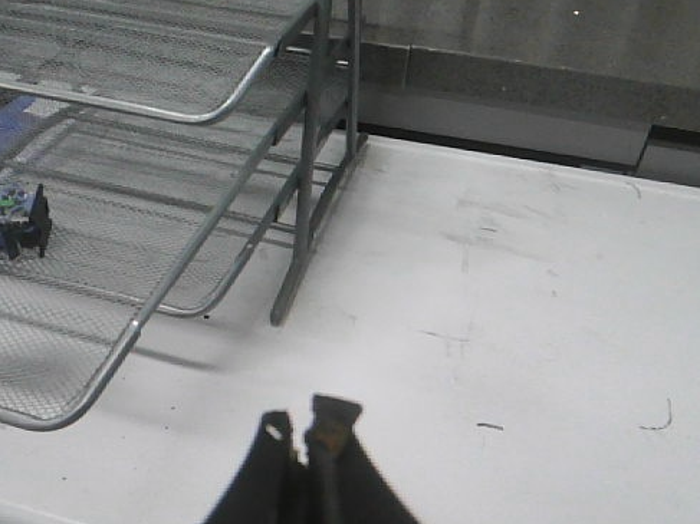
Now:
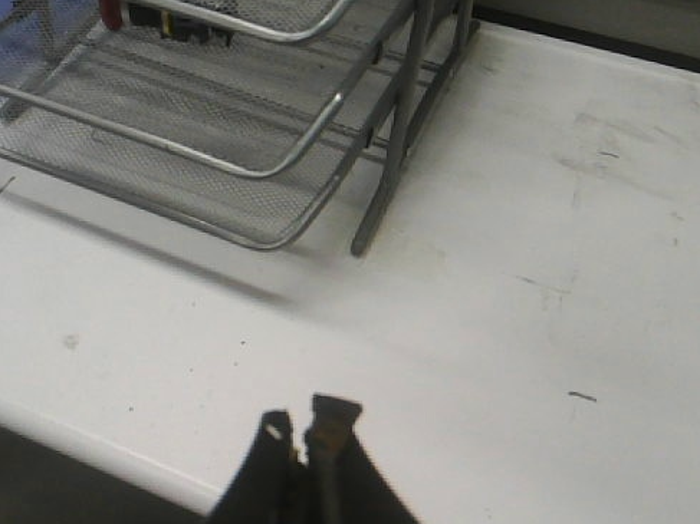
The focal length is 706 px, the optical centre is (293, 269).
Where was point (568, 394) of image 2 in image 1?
[477, 425]
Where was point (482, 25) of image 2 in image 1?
[369, 137]
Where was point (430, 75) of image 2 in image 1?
[326, 175]
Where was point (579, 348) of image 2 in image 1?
[482, 385]
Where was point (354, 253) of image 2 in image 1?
[273, 322]
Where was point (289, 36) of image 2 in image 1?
[198, 118]
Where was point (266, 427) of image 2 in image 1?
on the gripper
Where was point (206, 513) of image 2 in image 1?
out of view
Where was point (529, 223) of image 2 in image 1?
[427, 288]
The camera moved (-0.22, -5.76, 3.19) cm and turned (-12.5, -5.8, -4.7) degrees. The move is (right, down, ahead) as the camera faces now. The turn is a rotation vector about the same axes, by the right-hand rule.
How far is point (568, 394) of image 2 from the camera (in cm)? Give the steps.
In image 1: (477, 425)
Lens distortion: small
Corrected for the turn = (477, 425) rotated by (12.5, 5.8, 4.7) degrees = (542, 288)
Shift in y = 288 - 394 = -106 px
Pixels from centre = 288 - 269 = 19 px
Depth = (focal length × move down - pixels from centre × move ahead) / shift = (706 × (-5.76) - 19 × 3.19) / (-106) = (-4066.56 - 60.61) / (-106) = -4127.17 / (-106) = 38.9 cm
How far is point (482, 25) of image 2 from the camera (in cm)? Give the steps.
In image 1: (369, 137)
Lens distortion: small
Corrected for the turn = (369, 137) rotated by (12.5, 5.8, 4.7) degrees = (469, -25)
Shift in y = -25 - 25 = -50 px
Pixels from centre = -25 - 269 = -294 px
Depth = (focal length × move down - pixels from centre × move ahead) / shift = (706 × (-5.76) - (-294) × 3.19) / (-50) = (-4066.56 - (-937.86)) / (-50) = -3128.7 / (-50) = 62.6 cm
